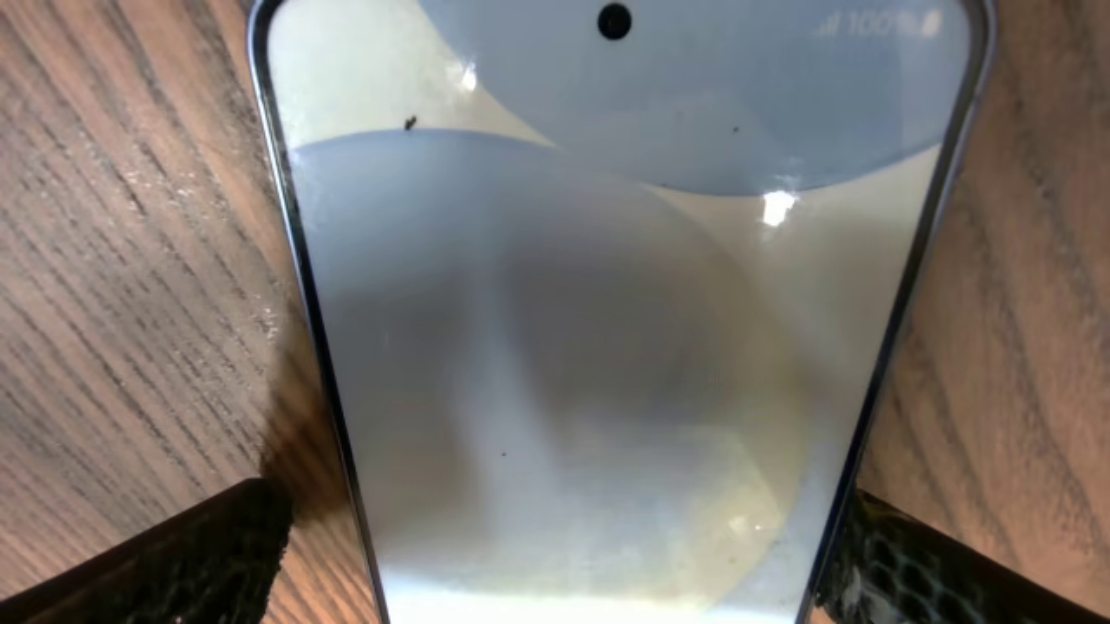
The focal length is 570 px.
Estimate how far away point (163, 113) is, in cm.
6.9
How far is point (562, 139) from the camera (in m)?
0.066
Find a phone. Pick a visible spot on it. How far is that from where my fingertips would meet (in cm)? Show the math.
Where the fingertips would meet: pixel (551, 512), depth: about 9.5 cm
Phone: pixel (614, 189), depth: about 6.8 cm
Forward = object depth - fingertip depth = 6.8 - 9.5 = -2.7 cm
Right of the fingertips: about 0.8 cm
Down from the fingertips: about -4.9 cm
Total distance = sqrt(forward^2 + right^2 + down^2) = sqrt((-2.7)^2 + 0.8^2 + (-4.9)^2) = 5.7 cm
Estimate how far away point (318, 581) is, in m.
0.108
